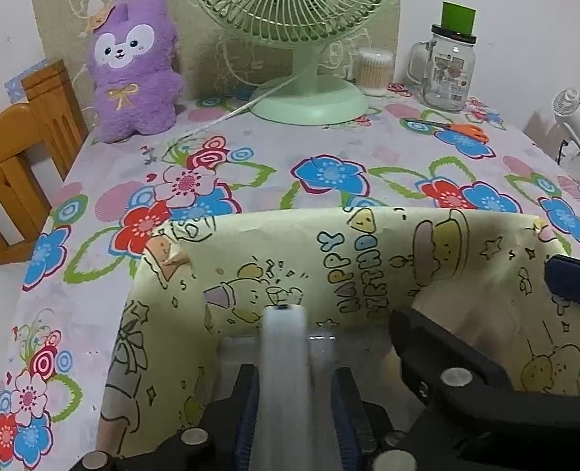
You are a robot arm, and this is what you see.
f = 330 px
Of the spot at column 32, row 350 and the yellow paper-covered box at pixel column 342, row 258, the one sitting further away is the spot at column 32, row 350.
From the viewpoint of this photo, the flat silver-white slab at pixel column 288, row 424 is 4.6 inches away.
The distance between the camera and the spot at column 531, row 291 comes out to 5.4 inches.
